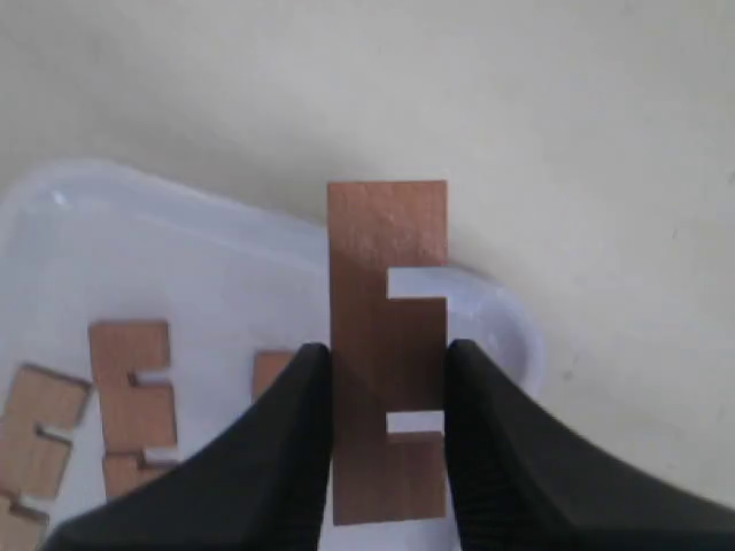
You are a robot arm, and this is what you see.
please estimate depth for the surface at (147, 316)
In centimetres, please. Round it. about 20 centimetres
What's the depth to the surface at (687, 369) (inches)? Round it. about 8 inches
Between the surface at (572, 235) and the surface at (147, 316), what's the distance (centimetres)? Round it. about 16 centimetres
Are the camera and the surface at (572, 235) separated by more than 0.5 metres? no
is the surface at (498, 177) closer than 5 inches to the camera no
